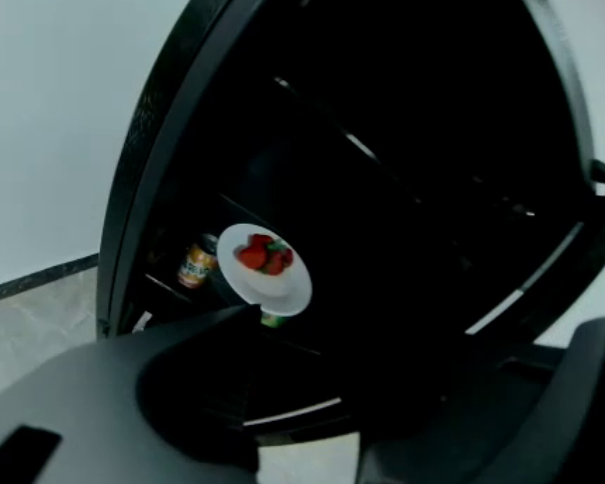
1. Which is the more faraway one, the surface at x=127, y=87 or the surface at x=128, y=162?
the surface at x=127, y=87
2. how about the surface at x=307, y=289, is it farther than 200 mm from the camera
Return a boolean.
true
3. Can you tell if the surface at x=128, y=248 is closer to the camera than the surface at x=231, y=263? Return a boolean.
true
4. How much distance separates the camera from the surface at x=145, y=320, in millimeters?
approximately 297 mm
